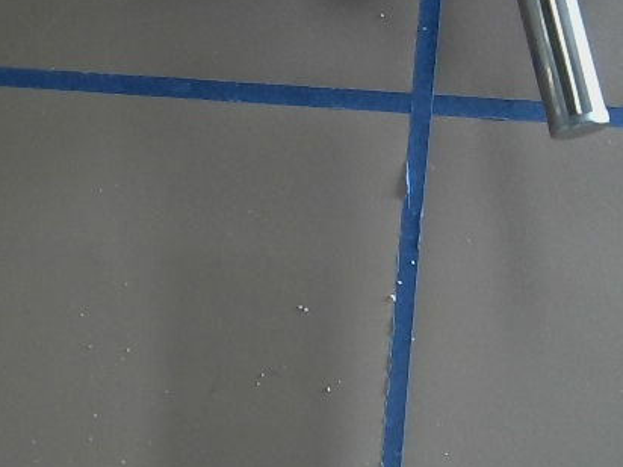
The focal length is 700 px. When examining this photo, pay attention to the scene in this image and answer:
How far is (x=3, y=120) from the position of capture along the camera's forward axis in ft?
1.214

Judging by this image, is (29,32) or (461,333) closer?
(461,333)

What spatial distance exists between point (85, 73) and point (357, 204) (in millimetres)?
154

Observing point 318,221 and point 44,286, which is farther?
point 44,286

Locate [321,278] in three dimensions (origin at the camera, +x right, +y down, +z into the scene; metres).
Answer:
(0.005, 0.022, 0.347)

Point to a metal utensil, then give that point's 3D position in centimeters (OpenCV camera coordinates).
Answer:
(545,8), at (7.6, -7.3, 22.2)

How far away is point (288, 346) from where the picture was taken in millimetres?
352

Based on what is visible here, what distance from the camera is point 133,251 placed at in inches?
14.26

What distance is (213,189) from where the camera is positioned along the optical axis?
35.4 cm

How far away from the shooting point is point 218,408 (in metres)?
0.359

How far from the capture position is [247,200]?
35.1 centimetres

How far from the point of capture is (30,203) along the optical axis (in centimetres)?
37.0

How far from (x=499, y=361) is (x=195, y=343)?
151mm

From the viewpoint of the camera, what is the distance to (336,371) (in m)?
0.348

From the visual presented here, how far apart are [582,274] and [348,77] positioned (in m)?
0.148

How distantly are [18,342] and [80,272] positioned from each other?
0.050 meters

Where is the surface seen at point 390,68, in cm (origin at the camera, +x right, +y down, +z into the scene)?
(3.9, -8.0, 33.7)
